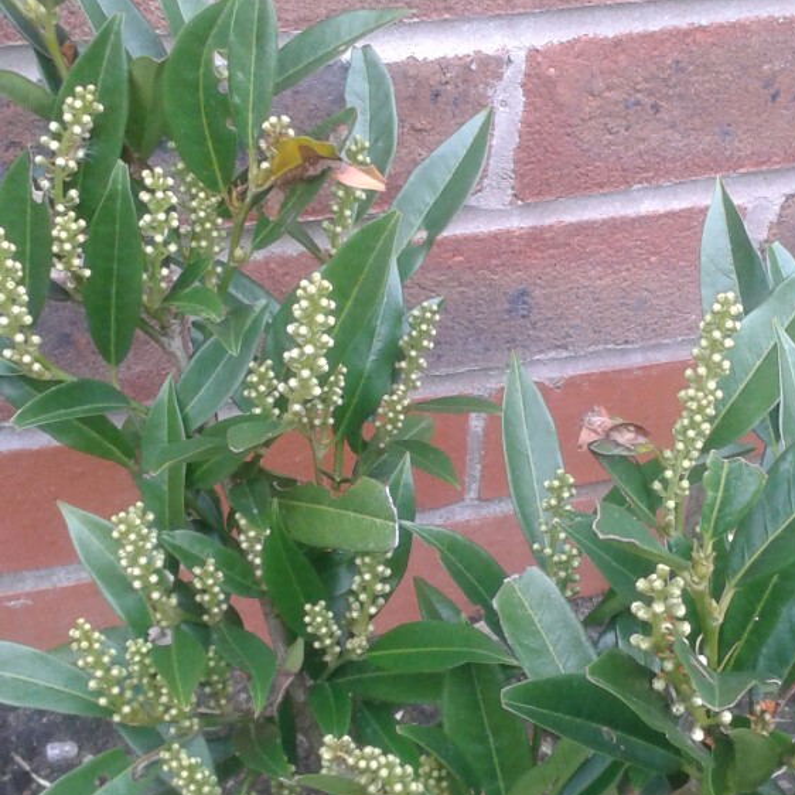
distance from camera to the flower bud cluster located at [699, 401]? Answer in centimeters. Digits only.
=> 49.5
Is the surface at [724, 494] nearer the camera than the surface at [764, 183], or is it the reverse?
=> surface at [724, 494]
Estimate depth: the red brick located at [770, 95]. Answer in centimeters. Digits only.
=> 83.4
Can you measure the red brick located at [770, 95] to the flower bud cluster located at [699, 401]? Answer in centimeters. Digits only.
=> 38.4
Tell me the distance between the camera and the surface at [640, 27]. Answer in centimeters. Digits only.
=> 78.7
